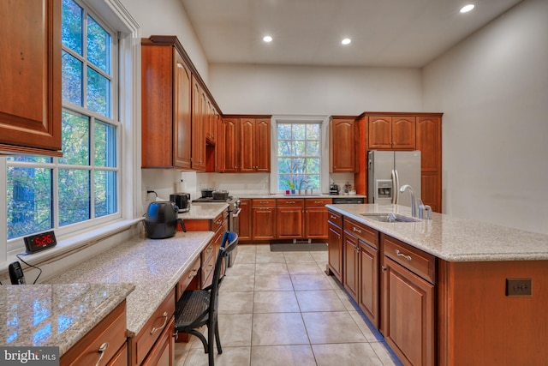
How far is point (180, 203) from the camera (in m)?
2.55
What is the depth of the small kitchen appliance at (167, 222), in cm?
185.2
